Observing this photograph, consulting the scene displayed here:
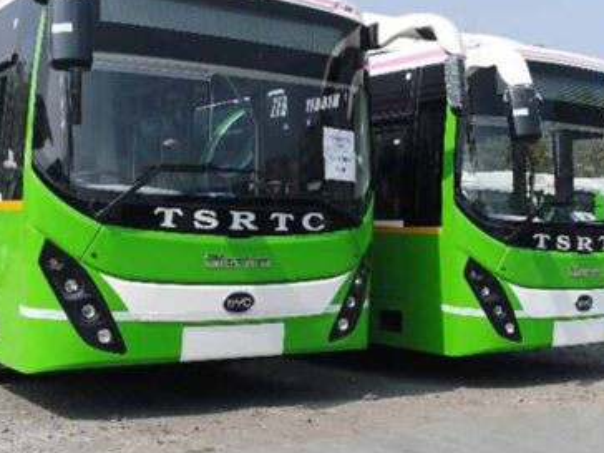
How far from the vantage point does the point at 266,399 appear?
7.76 m

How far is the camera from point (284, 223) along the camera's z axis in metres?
7.12

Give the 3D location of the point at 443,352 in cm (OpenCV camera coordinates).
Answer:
(118, 105, 830)

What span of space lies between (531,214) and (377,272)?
1522 mm

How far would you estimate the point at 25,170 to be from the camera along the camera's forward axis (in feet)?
21.2

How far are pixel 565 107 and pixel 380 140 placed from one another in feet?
5.49

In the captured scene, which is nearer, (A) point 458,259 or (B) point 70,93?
(B) point 70,93

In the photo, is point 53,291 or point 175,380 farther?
point 175,380

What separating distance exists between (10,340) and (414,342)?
3.56m

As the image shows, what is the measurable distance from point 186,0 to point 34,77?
1.17 meters

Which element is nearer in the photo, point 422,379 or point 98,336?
point 98,336

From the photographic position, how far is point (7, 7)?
727 centimetres

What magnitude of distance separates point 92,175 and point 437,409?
309cm

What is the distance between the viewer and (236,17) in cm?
706

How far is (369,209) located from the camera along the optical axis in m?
7.79

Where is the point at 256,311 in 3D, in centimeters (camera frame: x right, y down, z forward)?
(-32, 60, 704)

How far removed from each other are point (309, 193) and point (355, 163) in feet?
1.78

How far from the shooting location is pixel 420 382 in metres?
8.81

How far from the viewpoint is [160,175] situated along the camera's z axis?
21.7 feet

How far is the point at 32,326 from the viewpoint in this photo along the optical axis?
6.41 metres

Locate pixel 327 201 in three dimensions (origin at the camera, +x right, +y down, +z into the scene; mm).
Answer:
(192, -187, 7405)
